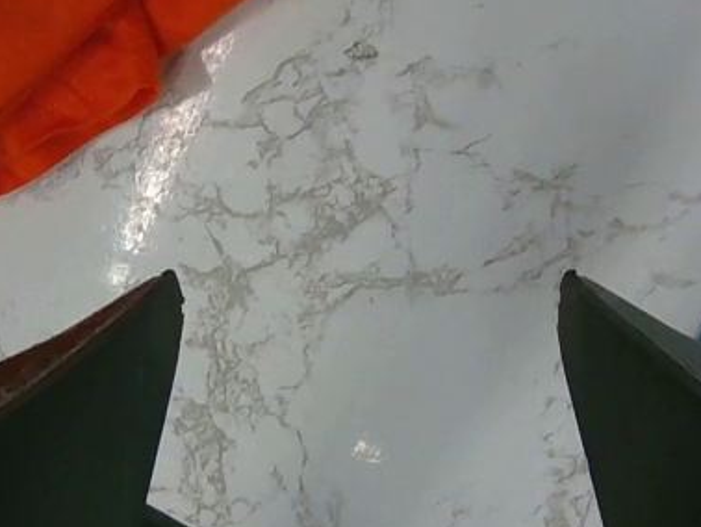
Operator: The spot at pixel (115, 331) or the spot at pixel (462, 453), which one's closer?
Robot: The spot at pixel (115, 331)
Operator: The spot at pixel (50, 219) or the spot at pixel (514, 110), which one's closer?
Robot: The spot at pixel (514, 110)
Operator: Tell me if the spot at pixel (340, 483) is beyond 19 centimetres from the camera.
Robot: Yes
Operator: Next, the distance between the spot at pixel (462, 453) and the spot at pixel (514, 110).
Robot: About 14.6 centimetres
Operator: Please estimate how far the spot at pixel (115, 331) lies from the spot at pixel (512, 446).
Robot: About 23.1 centimetres
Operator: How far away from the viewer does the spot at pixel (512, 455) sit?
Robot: About 31.2 centimetres
